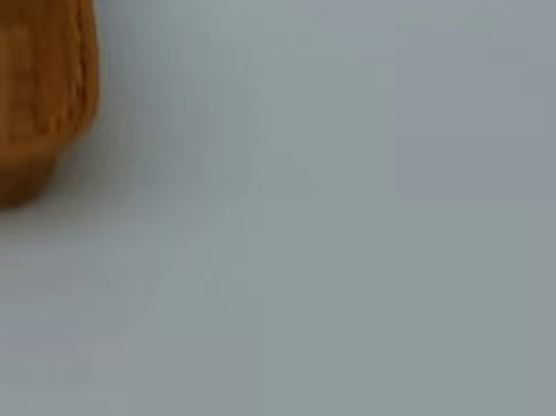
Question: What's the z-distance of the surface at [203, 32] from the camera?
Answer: 71.2 centimeters.

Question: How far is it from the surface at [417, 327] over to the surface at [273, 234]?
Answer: 8.2 centimeters.

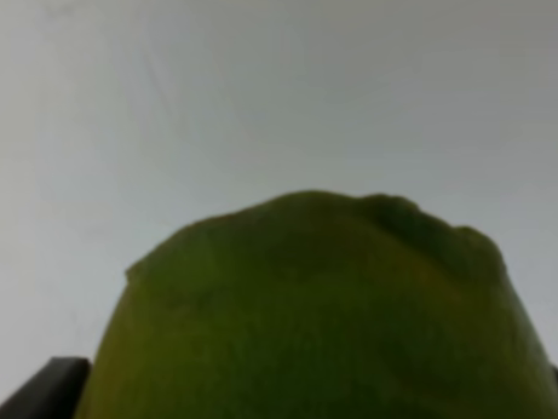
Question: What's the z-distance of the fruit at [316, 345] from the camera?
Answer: 9.1 centimeters.

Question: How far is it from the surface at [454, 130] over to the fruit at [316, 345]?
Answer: 14.7 centimeters.

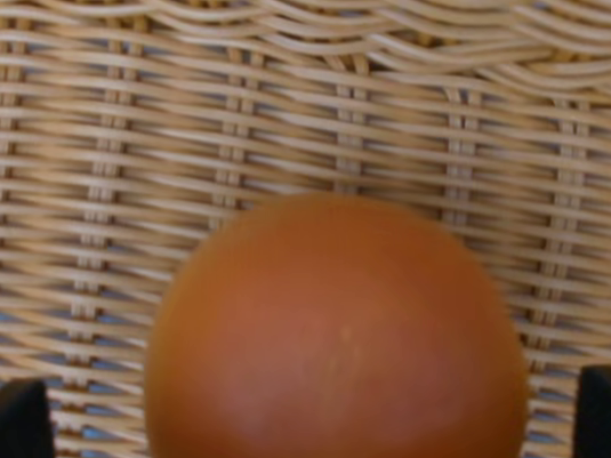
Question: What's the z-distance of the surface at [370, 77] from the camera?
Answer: 15.8 centimeters.

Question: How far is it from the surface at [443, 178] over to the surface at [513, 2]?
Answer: 4.0 centimeters.

